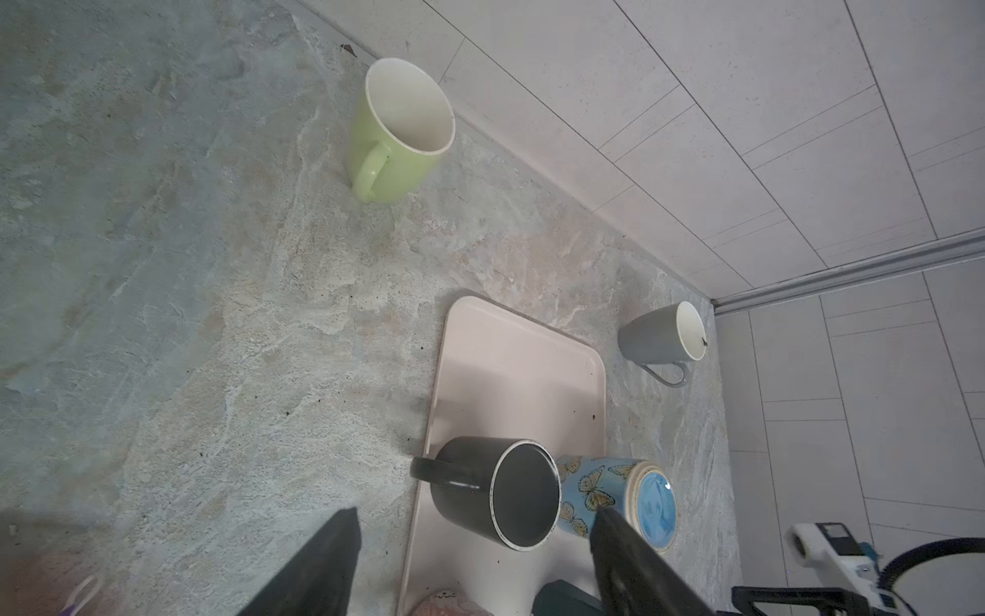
Q1. Seen from behind a backlit sign showing this photo, does the light green mug @ 405,116 appear to the left or right of the blue mug @ 627,484?
A1. Right

Q2. Sweeping the blue mug @ 627,484 farther from the light green mug @ 405,116: fingers go on which side of the blue mug @ 627,484, right or left, in the camera view?
A2. Left

